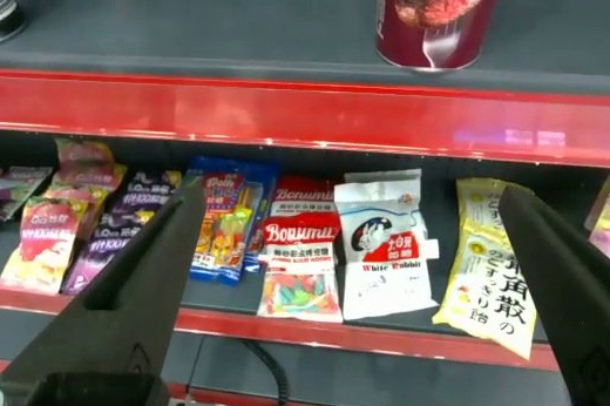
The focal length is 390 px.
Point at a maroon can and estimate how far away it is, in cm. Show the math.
Pixel: (434, 28)
Opposite edges: (377, 35), (483, 35)
Size in the image = 483 − 377 = 106 px
Physical size ≈ 5.9 cm
Distance = focal length × physical size / size in the image = 390 × 5.9 / 106 = 21.7 cm
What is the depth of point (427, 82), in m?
0.223
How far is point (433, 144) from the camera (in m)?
0.233
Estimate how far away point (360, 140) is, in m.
0.236
